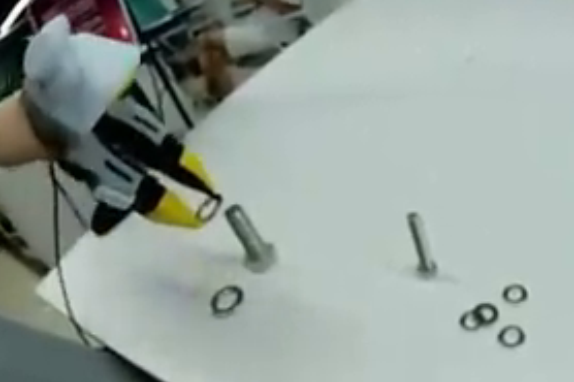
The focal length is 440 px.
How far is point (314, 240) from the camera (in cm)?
42.3
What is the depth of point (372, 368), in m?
0.29
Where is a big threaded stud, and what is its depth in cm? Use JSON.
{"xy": [248, 238], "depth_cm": 41.4}
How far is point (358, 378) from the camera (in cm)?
29.1
